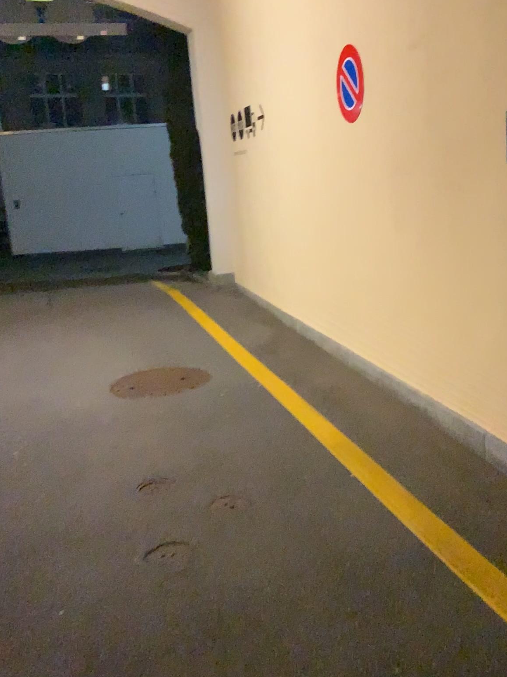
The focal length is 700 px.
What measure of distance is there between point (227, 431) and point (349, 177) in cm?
203

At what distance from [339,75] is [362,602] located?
3.58 metres

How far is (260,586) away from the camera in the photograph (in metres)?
2.62

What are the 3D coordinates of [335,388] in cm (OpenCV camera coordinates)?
(56, 34, 473)

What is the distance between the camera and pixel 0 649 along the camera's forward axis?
7.96ft

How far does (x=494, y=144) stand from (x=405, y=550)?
1799mm

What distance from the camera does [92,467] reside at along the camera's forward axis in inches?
151

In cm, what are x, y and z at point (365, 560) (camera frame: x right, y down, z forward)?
(43, 84, 272)

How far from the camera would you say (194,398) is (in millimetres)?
4787

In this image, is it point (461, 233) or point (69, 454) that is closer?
point (461, 233)

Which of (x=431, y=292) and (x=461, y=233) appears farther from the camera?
(x=431, y=292)

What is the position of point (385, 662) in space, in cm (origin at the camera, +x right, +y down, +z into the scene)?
(40, 99, 219)

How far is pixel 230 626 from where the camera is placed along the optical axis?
2422mm

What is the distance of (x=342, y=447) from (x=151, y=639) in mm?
1650

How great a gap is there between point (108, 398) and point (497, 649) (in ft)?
11.0

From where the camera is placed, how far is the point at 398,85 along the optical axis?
3.92m

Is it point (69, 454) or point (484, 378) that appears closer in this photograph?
point (484, 378)

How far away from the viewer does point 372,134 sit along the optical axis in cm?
441

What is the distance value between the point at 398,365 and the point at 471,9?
7.31ft

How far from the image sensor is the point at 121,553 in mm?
2948

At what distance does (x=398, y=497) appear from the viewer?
125 inches
